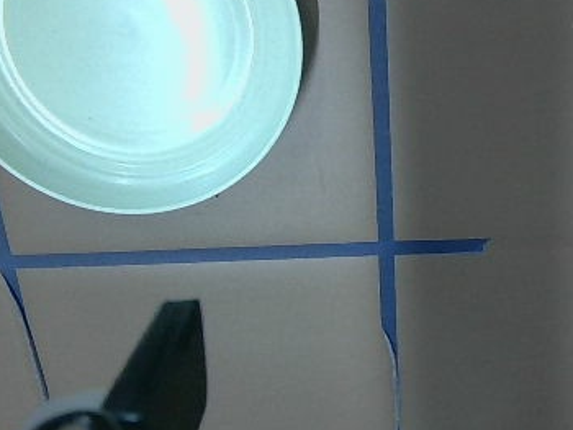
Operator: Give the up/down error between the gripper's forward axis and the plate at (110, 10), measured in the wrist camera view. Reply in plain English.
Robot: Go 1.9 inches up.
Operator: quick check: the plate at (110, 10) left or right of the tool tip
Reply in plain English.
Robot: I'd say left.
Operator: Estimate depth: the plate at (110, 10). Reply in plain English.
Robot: I'd estimate 16.2 inches.
